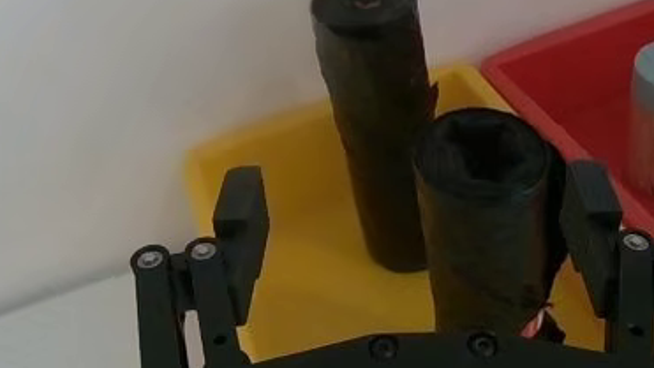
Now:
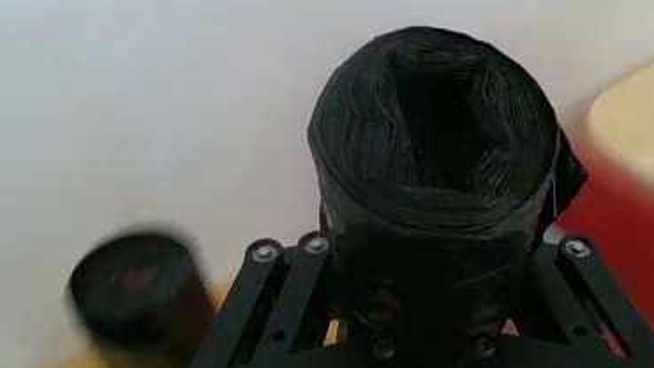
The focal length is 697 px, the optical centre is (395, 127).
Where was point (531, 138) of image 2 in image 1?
on the gripper
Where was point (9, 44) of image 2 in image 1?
out of view
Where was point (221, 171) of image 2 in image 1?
out of view
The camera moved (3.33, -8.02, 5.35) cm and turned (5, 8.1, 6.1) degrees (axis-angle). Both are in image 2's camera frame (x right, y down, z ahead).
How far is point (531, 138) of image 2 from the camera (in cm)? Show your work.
Same point in image 1: it moves with the camera, so can't triangulate
Depth ≈ 11.3 cm
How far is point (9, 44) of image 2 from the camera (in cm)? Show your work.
Same point in image 1: out of view, so can't triangulate
Depth ≈ 25.3 cm
